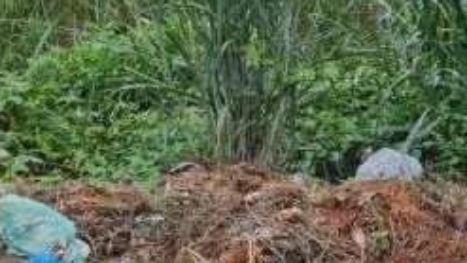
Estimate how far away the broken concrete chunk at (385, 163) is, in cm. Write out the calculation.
Edges: (356, 170), (423, 169)
True size ≈ 24.7 cm
Apparent size = sqrt((423 - 356)^2 + (170 - 169)^2) = 67 px
Focal length ≈ 1030 px
Depth = focal length * true size / apparent size = 1030 * 24.7 / 67 = 379.7 cm
